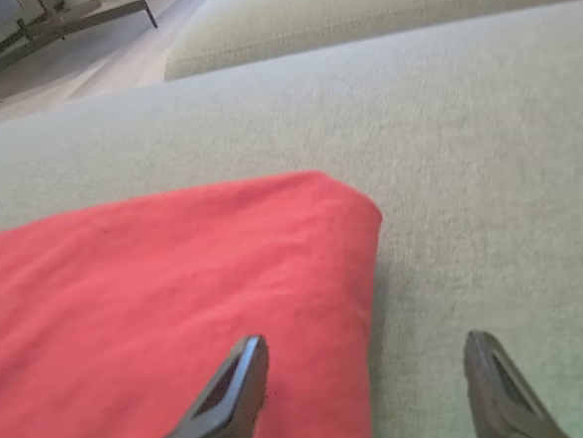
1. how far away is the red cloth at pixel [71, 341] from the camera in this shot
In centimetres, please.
13.8 centimetres
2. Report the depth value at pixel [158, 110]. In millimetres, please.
362 millimetres
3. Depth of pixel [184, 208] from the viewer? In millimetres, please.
166 millimetres
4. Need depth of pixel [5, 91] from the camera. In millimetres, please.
2301 millimetres
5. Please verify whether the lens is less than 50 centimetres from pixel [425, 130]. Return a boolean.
True
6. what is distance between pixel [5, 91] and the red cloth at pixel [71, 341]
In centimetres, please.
249.6 centimetres
